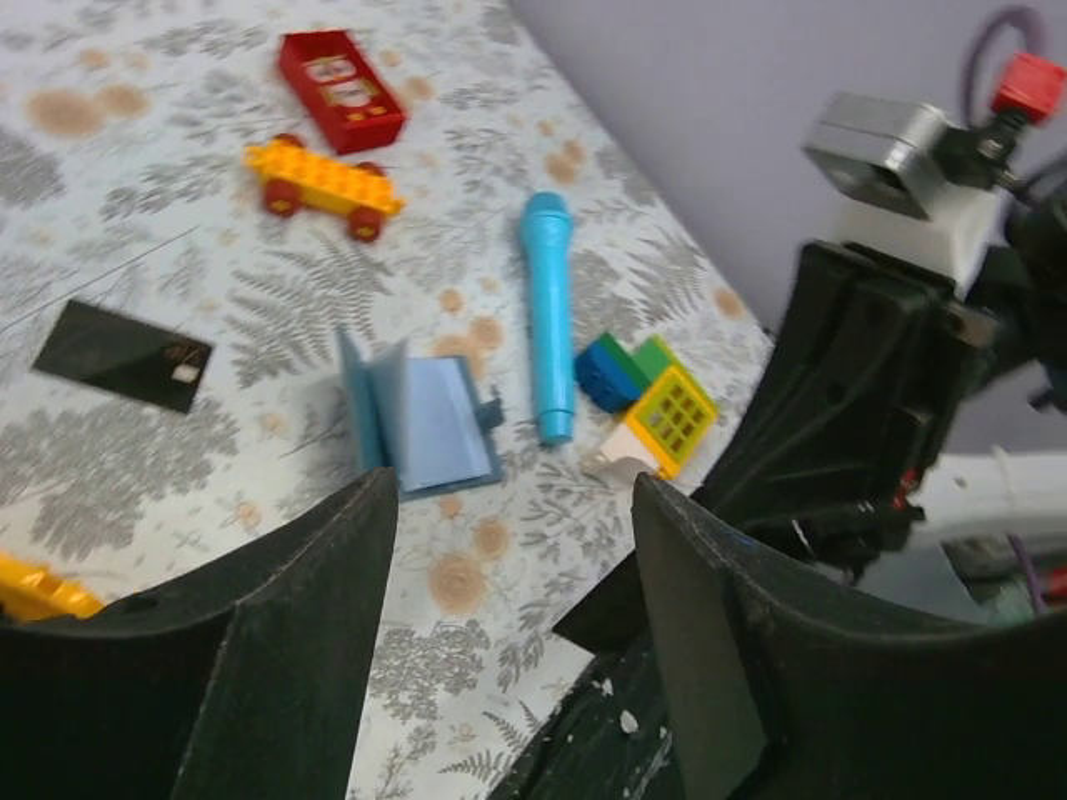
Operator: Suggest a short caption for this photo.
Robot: Robot gripper above scattered colourful toys
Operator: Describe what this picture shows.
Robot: Black gripper fingers reach over a leaf-patterned surface scattered with colourful blocks, a yellow wheeled toy piece, a red box, a bright blue microphone-shaped object and a grey-blue holder, with another robotic device at the right.
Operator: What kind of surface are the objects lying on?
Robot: A pale surface with a leaf and dot pattern
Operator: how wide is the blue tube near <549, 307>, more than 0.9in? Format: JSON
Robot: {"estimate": true}
